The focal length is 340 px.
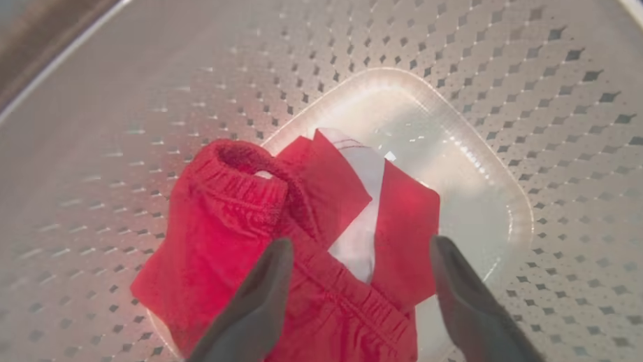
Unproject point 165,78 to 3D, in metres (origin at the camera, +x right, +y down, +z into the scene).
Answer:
(-0.070, -0.046, 0.172)

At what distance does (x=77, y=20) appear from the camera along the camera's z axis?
13.0cm

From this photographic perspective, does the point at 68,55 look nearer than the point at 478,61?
Yes

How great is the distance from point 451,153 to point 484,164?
0.074 ft

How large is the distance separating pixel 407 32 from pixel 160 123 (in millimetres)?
133

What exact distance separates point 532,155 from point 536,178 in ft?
0.046

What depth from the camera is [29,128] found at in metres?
0.143

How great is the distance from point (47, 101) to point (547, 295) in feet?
0.780

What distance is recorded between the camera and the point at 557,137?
16.2 centimetres

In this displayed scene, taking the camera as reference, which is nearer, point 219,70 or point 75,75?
point 75,75

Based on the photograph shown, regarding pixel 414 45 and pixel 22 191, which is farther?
pixel 414 45

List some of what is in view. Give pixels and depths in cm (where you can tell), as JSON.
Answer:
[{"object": "red clothing", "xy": [333, 333]}, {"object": "basket", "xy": [551, 166], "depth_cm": 17.3}]

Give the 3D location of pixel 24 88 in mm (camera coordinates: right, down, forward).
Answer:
(-103, -32, 132)

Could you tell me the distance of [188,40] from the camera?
0.166 metres

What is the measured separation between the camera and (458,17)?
162 millimetres

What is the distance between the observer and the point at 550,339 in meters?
0.145

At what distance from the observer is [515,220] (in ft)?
0.660

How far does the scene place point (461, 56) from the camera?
0.582 ft
